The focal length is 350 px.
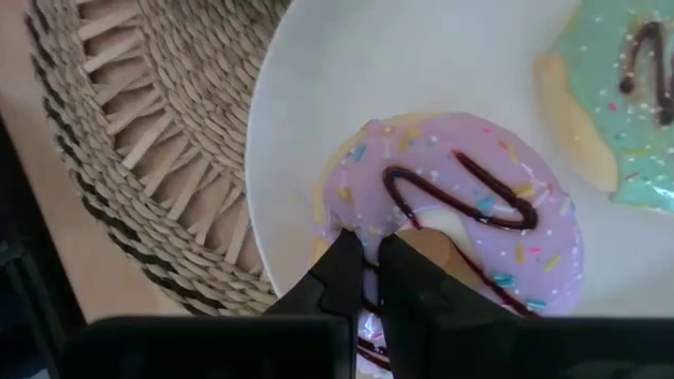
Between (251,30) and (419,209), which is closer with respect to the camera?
(419,209)

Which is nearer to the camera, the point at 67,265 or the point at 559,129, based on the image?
the point at 559,129

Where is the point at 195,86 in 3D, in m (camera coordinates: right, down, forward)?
(-0.065, -0.047, 0.159)

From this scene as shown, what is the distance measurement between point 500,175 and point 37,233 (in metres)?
0.225

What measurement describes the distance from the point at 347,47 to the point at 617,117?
9.0 centimetres

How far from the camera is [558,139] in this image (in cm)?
10.8

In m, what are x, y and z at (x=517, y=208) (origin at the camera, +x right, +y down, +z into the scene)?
(0.049, 0.005, 0.094)

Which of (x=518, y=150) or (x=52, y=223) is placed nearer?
(x=518, y=150)

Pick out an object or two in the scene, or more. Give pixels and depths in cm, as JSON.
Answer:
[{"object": "pink-iced donut", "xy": [467, 202], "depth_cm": 9.7}]

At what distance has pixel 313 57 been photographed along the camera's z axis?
131 mm

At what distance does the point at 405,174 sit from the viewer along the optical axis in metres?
0.100

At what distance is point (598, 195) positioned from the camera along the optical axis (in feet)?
0.406

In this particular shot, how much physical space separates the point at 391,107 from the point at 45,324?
0.692ft

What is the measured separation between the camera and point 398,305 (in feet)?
0.264

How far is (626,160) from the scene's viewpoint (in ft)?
0.308

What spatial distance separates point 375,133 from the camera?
0.351 ft

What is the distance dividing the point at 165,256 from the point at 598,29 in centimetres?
18.2

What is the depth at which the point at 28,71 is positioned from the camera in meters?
0.183
